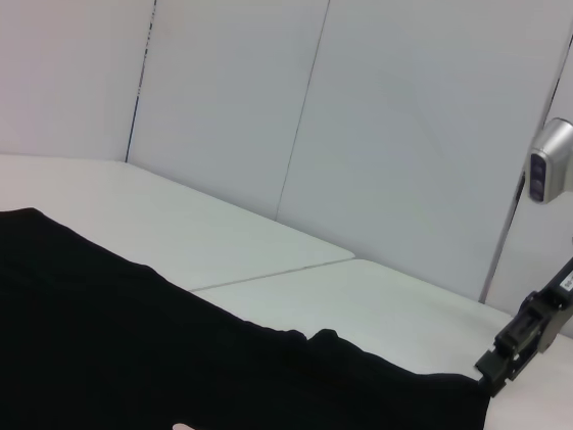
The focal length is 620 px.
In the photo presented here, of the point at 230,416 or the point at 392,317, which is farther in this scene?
the point at 392,317

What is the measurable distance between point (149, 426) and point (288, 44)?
801mm

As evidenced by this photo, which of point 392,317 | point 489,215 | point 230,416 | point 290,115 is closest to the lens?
point 230,416

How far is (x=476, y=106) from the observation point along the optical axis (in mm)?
924

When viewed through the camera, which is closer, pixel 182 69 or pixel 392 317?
pixel 392 317

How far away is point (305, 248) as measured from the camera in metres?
0.97

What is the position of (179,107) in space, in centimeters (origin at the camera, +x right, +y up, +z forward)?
(-20.6, 20.6, 119.4)

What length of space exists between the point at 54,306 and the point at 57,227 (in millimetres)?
228

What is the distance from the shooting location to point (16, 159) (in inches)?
41.25

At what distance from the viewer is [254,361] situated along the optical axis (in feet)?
1.74

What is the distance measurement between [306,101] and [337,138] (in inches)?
3.42

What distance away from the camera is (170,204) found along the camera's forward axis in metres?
1.02

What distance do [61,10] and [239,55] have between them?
30.8 centimetres

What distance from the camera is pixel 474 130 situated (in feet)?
3.04

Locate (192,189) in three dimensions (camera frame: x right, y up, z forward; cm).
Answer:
(-17.8, 4.9, 117.6)

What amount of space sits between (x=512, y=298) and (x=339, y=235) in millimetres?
285

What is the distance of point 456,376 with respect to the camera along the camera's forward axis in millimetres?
608

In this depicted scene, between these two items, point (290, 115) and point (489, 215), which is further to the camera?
point (290, 115)

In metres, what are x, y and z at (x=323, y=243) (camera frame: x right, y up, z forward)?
(0.061, -0.048, 1.030)

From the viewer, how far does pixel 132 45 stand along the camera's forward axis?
1.19 meters

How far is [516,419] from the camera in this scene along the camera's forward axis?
1.847 feet

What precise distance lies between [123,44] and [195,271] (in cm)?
61.9

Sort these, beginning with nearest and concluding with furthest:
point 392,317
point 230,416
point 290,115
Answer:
point 230,416
point 392,317
point 290,115
